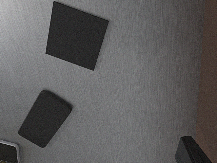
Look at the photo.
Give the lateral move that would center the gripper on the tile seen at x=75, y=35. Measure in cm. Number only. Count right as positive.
-3.1
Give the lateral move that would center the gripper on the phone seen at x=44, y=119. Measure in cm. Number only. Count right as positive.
-11.2
